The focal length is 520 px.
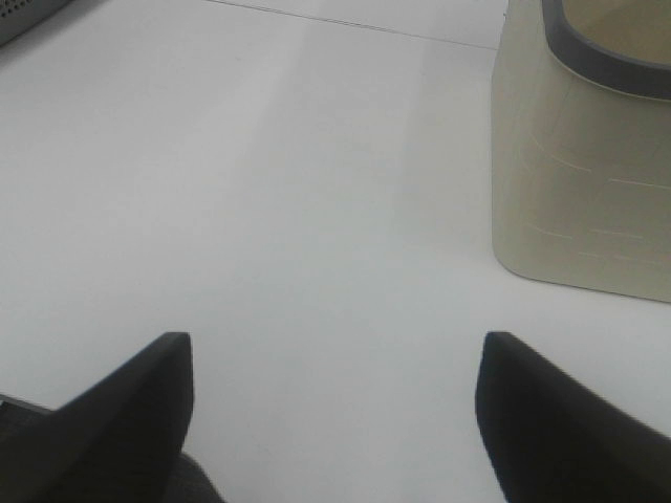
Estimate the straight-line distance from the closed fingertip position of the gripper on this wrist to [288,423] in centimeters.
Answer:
22.7

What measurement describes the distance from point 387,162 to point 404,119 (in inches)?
2.74

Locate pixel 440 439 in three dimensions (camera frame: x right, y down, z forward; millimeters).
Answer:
(65, 128, 327)

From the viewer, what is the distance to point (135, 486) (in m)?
0.089

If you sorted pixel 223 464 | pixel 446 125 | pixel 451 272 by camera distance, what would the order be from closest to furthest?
1. pixel 223 464
2. pixel 451 272
3. pixel 446 125

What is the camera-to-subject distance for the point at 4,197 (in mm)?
440

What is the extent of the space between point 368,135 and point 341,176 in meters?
0.066

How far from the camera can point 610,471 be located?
0.230 feet

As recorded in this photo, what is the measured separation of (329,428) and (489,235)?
0.210m

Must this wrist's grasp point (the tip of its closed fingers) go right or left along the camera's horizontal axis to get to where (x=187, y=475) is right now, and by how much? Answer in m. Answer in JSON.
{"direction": "left", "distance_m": 0.085}

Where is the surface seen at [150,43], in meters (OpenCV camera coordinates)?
(-0.212, -0.218, 0.607)

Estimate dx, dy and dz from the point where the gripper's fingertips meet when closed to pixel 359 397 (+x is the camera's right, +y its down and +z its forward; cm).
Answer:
(1.5, 7.5, 22.1)

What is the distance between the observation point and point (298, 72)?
582 millimetres

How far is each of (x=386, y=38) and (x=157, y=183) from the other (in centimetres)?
34.3

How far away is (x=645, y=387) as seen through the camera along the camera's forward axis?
35.6 cm

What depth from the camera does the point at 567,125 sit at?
296 mm

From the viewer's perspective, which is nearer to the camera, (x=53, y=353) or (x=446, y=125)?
(x=53, y=353)

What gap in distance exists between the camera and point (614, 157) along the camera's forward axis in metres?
0.301

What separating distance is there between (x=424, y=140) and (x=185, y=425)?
1.444ft

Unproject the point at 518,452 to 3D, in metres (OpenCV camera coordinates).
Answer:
(0.035, 0.041, 0.100)

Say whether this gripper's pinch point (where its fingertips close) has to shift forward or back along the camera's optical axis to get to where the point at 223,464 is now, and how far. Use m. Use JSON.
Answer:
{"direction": "forward", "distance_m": 0.190}

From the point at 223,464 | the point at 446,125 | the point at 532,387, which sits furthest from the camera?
the point at 446,125

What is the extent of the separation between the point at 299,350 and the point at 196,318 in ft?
0.255

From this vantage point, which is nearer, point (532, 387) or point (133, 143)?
point (532, 387)

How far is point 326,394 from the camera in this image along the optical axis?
34.1cm

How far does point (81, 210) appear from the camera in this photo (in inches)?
17.12

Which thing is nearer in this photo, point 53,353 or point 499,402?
point 499,402
